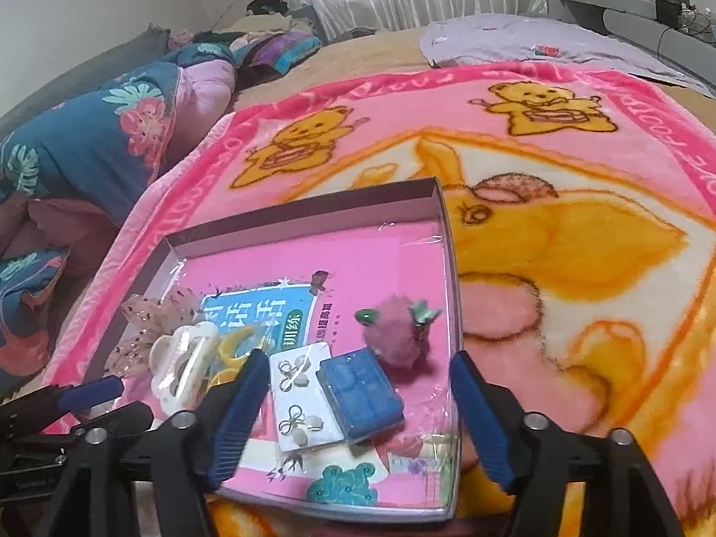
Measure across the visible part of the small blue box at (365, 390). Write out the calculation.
True size ≈ 3.1 cm
Opposite edges: (331, 406), (388, 380)
Apparent size = √((388 - 331)² + (406 - 380)²) = 63 px
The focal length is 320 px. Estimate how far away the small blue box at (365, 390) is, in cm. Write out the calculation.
Distance from the camera = focal length · true size / apparent size = 320 · 3.1 / 63 = 15.7 cm
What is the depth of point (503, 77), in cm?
44.5
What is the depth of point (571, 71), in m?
0.422
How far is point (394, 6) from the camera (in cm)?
180.3
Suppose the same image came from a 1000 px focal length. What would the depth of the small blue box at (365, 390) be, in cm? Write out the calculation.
Distance from the camera = focal length · true size / apparent size = 1000 · 3.1 / 63 = 49.2 cm
